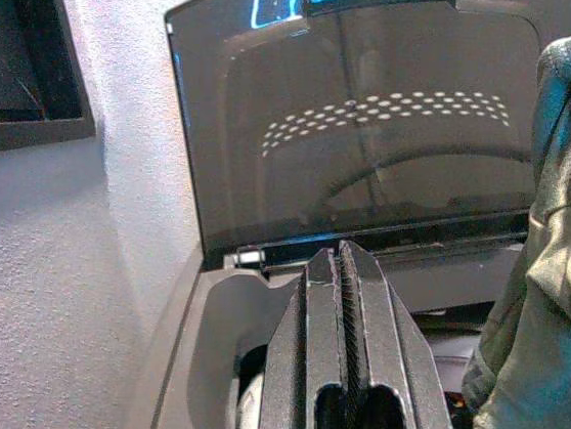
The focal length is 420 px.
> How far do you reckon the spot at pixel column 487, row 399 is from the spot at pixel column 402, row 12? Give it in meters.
Around 0.367 m.
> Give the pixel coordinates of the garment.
column 547, row 268
